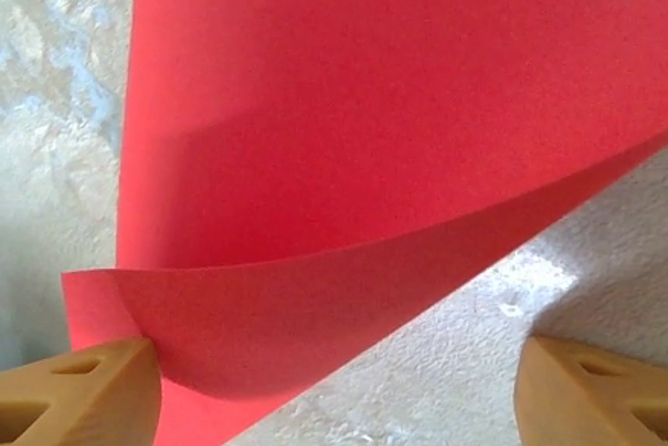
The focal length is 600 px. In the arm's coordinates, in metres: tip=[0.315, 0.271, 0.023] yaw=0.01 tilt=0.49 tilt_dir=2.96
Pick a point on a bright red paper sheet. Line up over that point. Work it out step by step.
Bright red paper sheet: at (386, 81)
Where the gripper would land: (346, 357)
Offset right in the picture ≈ 0.003 m
Offset up in the picture ≈ 0.044 m
Picture right, in the arm's axes = (cos(yaw), sin(yaw)) = (cos(0.01), sin(0.01)) = (1.000, 0.010)
Picture up, in the arm's axes = (-sin(yaw), cos(yaw)) = (-0.010, 1.000)
Move = offset right * picture right + offset up * picture up = 0.003 * (1.000, 0.010) + 0.044 * (-0.010, 1.000) = (0.003, 0.044) m
New position = tip + move = (0.315, 0.271) + (0.003, 0.044) = (0.318, 0.315) m
Length of the move = sqrt(0.003^2 + 0.044^2) = 0.044 m
Lined up already (within 0.02 m)? 0.044 >= 0.02, so no
